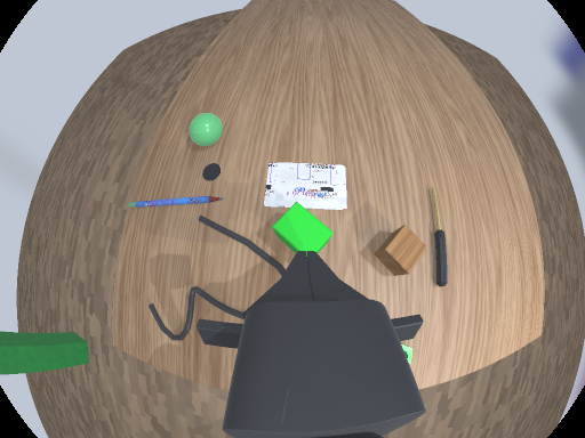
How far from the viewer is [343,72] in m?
0.284

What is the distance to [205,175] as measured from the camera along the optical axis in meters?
0.230

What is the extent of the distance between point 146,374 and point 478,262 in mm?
1656

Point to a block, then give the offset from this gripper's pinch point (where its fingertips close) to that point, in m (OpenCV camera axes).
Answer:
(302, 230), offset (-0.002, -0.015, 0.014)

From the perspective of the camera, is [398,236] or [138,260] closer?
[398,236]

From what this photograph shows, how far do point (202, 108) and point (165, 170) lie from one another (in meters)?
0.114

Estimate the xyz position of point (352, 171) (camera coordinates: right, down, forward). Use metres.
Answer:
(0.067, -0.053, 0.223)

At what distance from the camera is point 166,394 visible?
0.814 metres

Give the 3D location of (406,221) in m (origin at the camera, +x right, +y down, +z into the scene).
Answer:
(0.122, 0.003, 0.202)

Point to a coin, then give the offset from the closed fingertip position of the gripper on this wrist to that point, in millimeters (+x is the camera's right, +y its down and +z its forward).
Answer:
[211,171], offset (-105, -81, 80)

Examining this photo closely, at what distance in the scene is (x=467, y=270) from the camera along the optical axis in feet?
0.588

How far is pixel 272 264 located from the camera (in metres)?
0.191

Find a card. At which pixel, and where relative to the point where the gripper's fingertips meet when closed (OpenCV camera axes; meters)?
(306, 186), offset (0.005, -0.059, 0.068)

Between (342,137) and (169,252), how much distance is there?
0.801 ft

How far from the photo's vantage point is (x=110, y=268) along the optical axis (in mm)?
1082

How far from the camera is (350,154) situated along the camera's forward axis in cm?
23.0

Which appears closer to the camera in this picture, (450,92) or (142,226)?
(142,226)

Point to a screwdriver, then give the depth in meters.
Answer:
[440,246], 0.180 meters

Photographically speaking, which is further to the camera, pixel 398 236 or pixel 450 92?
pixel 450 92

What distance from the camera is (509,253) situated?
6.99 inches

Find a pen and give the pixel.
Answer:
[175, 201]

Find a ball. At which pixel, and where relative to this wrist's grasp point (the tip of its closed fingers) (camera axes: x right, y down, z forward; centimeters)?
[206,129], offset (-10.9, -12.8, 6.0)

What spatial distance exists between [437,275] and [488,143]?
0.277m
